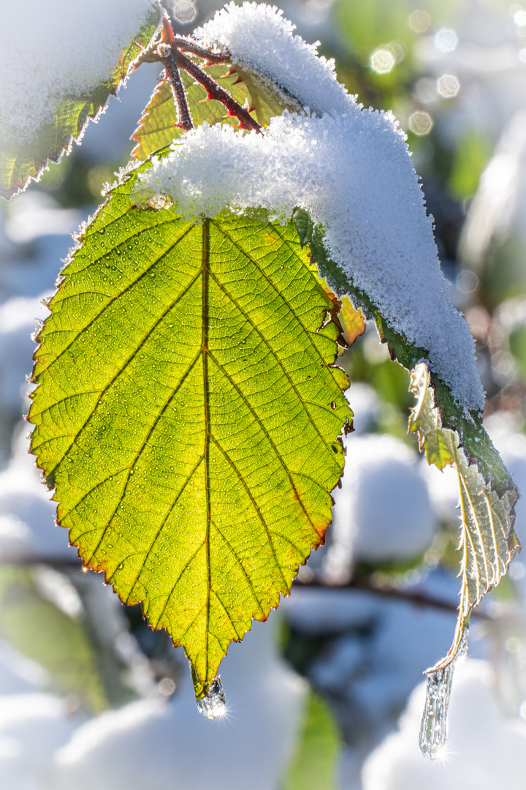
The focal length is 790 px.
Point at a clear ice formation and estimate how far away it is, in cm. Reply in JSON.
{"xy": [437, 706], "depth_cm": 11.4}
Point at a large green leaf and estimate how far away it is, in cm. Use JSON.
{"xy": [191, 415], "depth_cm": 9.9}
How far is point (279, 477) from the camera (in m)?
0.101
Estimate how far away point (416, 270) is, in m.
0.092
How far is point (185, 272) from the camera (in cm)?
9.6
